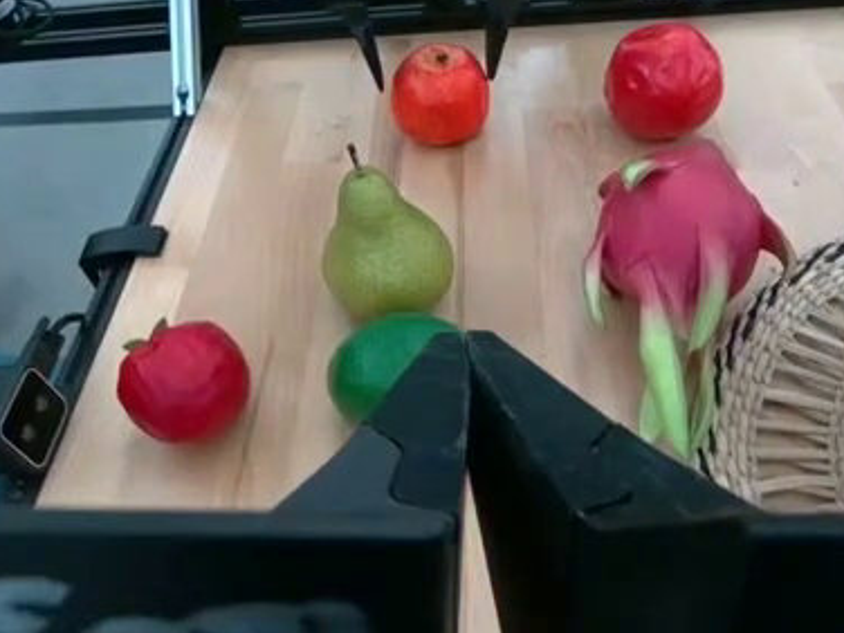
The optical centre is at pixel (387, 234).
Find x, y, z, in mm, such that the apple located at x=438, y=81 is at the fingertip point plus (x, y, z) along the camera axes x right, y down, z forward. (24, -128, 407)
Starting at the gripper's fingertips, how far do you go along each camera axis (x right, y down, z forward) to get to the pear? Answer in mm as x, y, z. (-11, -4, 294)
